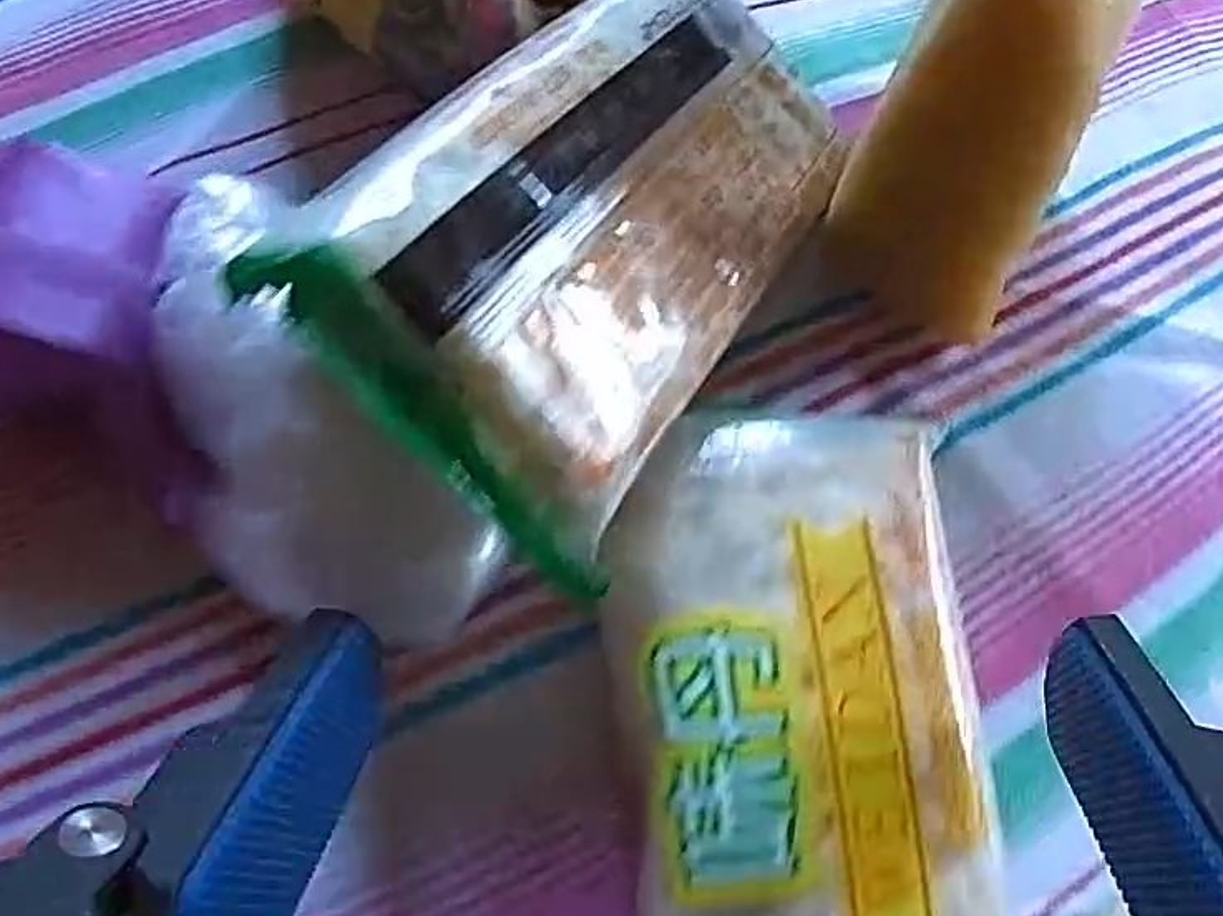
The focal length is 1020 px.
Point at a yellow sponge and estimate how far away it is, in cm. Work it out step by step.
Position in the image: (984, 98)
Endpoints: (903, 56), (1078, 141)
Apparent size = sqrt((1078 - 903)^2 + (141 - 56)^2) = 195 px
Physical size ≈ 2.9 cm
Depth = focal length * physical size / apparent size = 1020 * 2.9 / 195 = 15.2 cm
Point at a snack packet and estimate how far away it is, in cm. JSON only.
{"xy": [818, 779], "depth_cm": 11.4}
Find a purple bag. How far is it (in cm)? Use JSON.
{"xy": [22, 264], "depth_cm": 11.7}
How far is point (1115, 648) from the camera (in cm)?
10.1
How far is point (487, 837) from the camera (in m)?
0.123
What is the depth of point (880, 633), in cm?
12.6
